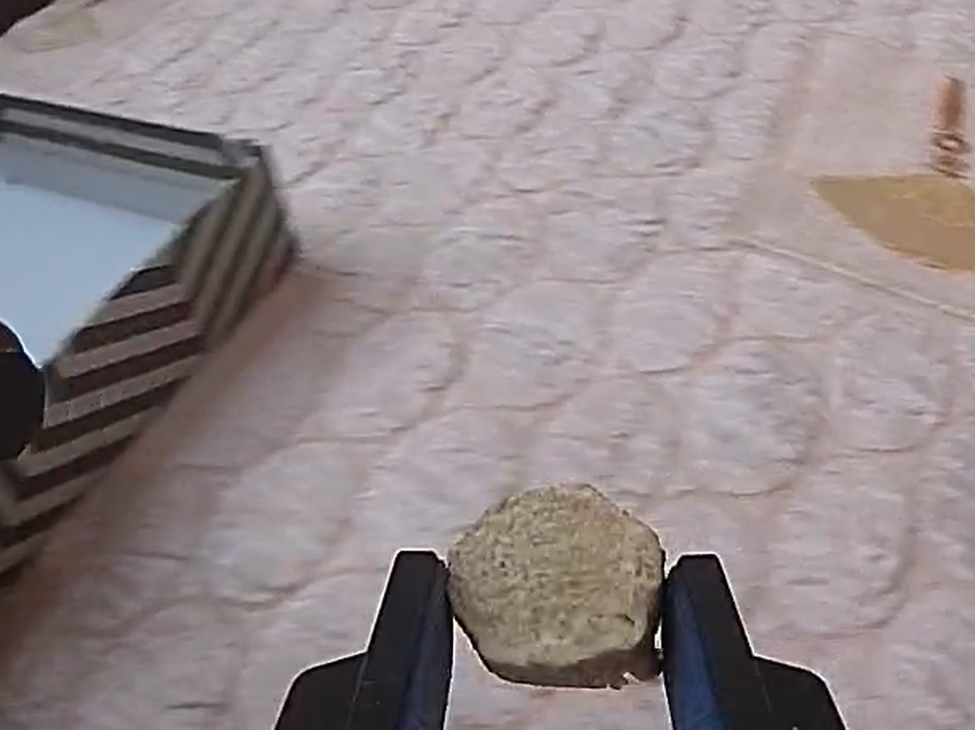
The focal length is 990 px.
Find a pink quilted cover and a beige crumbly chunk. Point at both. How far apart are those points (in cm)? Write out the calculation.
Pink quilted cover: pixel (551, 84), depth ≈ 32.2 cm
Beige crumbly chunk: pixel (551, 575), depth ≈ 11.5 cm
Difference in the image plane ≈ 11.3 cm
Depth difference = 32.2 − 11.5 = 20.7 cm
Distance = √(difference in the image plane² + depth difference²) = √(11.3² + 20.7²) = 23.6 cm
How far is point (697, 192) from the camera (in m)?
0.271
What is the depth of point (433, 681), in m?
0.101
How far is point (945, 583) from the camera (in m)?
0.180
